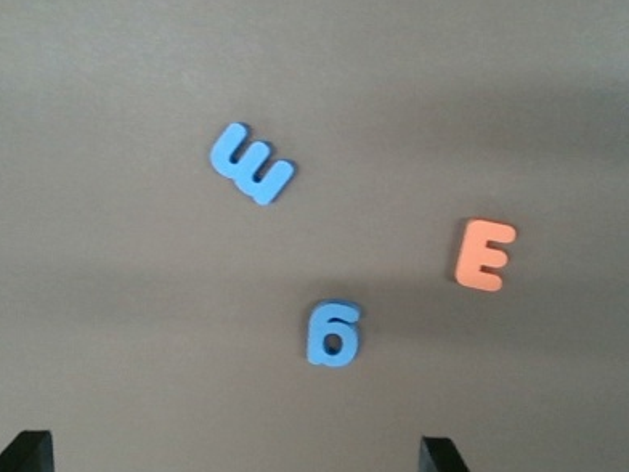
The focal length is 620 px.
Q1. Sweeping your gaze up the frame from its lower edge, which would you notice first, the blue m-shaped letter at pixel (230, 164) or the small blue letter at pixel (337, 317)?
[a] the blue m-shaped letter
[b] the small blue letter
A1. [b]

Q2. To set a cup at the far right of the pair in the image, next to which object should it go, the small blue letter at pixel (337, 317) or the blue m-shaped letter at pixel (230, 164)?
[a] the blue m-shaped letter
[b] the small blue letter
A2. [b]

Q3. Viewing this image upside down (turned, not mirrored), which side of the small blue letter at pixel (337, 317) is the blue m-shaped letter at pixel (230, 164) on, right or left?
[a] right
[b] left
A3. [a]

